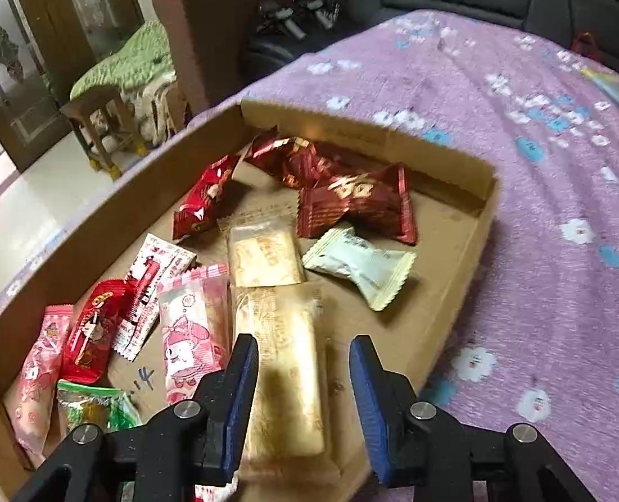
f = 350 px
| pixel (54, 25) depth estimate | 1722 mm |
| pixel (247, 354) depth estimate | 104 mm |
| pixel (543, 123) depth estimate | 259 mm |
